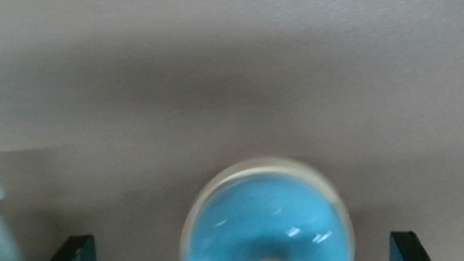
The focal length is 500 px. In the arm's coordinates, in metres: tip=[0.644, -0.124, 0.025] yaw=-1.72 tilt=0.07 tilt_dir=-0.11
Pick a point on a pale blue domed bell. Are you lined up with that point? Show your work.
Pale blue domed bell: pixel (267, 248)
Spot straight below the gripper: (243, 239)
Offset right in the image ≈ 0.009 m
Offset up in the image ≈ -0.003 m
Image right, in the arm's axes = (cos(yaw), sin(yaw)) = (cos(-1.72), sin(-1.72)) = (-0.149, -0.989)
Image up, in the arm's axes = (-sin(yaw), cos(yaw)) = (0.989, -0.149)
Move = offset right · image right + offset up · image up = 0.009 · (-0.149, -0.989) + (-0.003) · (0.989, -0.149) = (-0.004, -0.008) m
Goal = tip + move = (0.644, -0.124) + (-0.004, -0.008) = (0.640, -0.132) m
Distance to move = √((-0.004)² + (-0.008)²) = 0.009 m
Lined up (within 0.02 m)? 0.009 < 0.02, so yes
